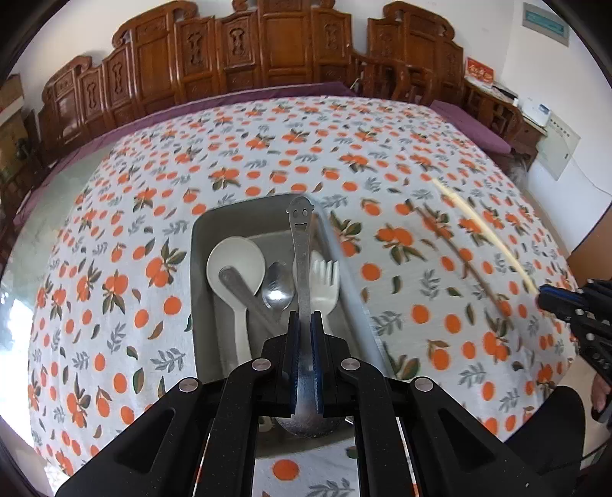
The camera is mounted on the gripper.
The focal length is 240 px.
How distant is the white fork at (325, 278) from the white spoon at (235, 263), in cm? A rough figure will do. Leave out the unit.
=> 8
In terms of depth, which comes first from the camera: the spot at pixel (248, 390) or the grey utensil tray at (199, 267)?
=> spot at pixel (248, 390)
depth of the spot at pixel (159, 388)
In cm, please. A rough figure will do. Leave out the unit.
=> 16
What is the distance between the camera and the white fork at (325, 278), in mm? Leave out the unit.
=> 208
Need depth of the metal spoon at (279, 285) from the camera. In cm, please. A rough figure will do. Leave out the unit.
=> 20
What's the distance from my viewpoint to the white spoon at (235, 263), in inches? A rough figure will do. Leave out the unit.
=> 8
